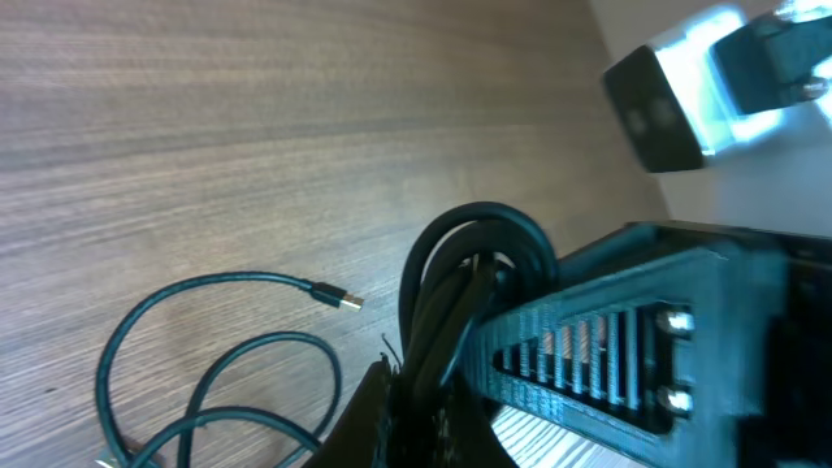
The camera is 13 inches above the tabletop.
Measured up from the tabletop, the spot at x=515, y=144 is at 0 inches.
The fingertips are 10 inches off the tabletop.
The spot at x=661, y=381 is 10 inches above the tabletop.
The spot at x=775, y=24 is 12 inches above the tabletop.
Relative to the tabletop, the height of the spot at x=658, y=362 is 10 inches.
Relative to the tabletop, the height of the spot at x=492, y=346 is 9 inches.
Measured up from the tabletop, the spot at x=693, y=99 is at 11 inches.
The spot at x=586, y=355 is 10 inches above the tabletop.
